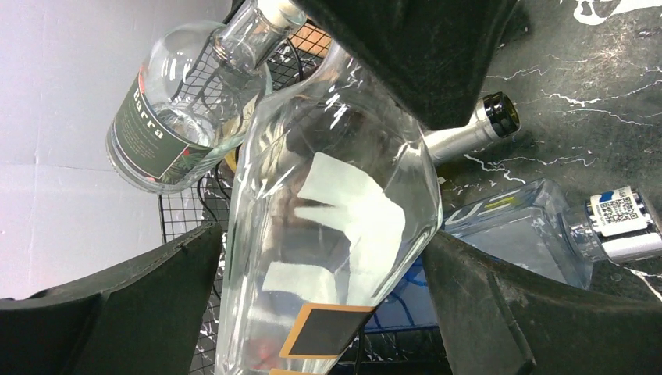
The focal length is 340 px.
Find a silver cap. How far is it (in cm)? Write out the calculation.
Position in the image: (624, 218)
Edge pixels: (615, 190), (636, 259)
Apparent size = sqrt((636 - 615)^2 + (259 - 190)^2) = 72 px
Physical size: about 3.3 cm
Depth = focal length * physical size / apparent size = 340 * 3.3 / 72 = 15.6 cm
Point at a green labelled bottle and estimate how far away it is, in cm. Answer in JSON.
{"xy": [201, 85], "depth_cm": 22.5}
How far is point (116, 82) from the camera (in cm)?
46.9
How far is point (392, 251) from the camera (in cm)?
10.4
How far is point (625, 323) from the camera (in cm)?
4.9
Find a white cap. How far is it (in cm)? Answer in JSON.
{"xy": [281, 17], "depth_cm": 18.9}
